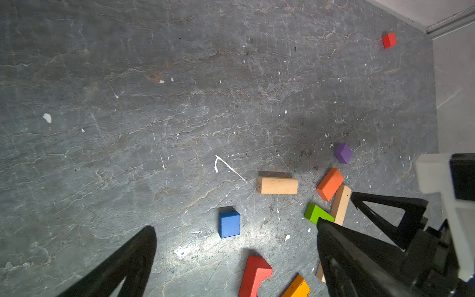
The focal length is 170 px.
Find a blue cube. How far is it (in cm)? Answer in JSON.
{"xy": [230, 219], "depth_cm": 25.0}
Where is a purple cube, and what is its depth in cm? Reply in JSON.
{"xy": [344, 153], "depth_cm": 35.0}
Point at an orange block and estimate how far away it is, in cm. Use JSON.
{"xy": [332, 182], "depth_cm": 33.4}
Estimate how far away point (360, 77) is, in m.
0.41
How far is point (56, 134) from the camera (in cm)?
19.1
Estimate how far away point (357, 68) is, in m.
0.40
